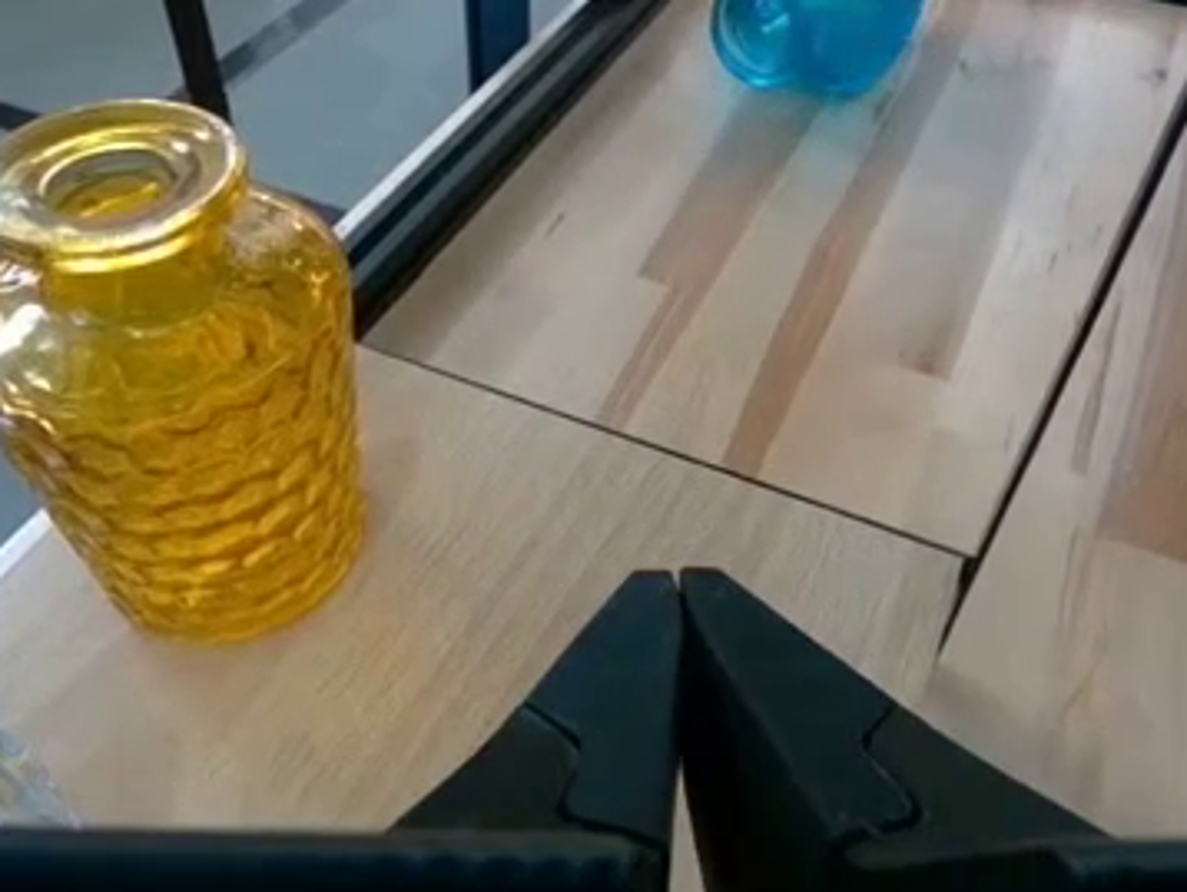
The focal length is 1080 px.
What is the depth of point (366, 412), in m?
0.28
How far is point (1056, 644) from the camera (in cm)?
28.5
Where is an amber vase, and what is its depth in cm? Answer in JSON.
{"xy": [167, 409], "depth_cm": 18.3}
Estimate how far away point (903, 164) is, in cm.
43.9
